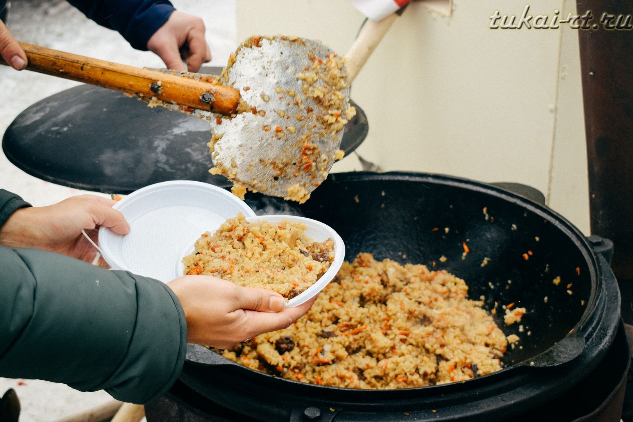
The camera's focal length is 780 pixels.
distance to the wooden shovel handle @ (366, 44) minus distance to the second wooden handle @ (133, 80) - 19.4 inches
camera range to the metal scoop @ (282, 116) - 40.2 inches
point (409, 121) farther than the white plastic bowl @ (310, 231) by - 29.3 inches
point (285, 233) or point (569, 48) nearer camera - Point (285, 233)
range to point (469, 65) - 60.3 inches
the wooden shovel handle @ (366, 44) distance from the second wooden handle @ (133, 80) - 23.9 inches
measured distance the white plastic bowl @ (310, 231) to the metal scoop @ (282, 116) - 6.4 inches
